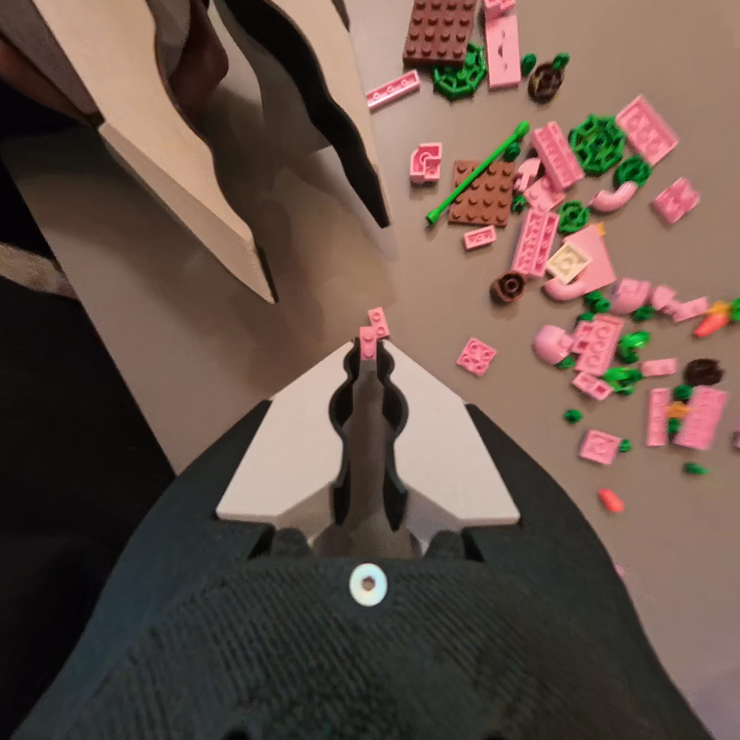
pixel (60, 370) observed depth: 7.0 in.
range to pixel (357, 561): 2.1 in.
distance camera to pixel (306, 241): 7.0 in.
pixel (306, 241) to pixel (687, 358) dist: 8.8 in.
